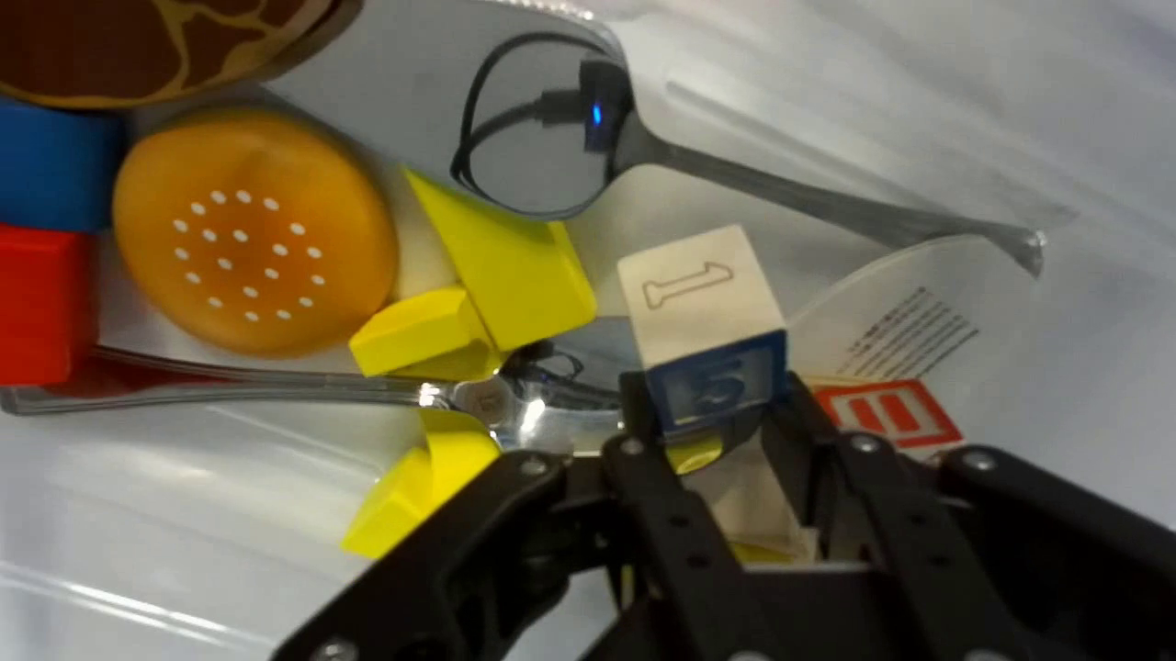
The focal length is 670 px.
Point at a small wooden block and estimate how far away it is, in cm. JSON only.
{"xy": [701, 293], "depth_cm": 14.3}
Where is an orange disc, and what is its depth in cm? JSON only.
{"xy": [258, 234], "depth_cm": 17.4}
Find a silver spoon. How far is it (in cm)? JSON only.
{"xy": [698, 163], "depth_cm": 18.3}
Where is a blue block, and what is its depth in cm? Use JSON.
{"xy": [54, 166], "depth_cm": 17.1}
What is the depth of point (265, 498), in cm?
23.3
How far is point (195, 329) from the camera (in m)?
0.188
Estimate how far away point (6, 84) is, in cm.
16.0
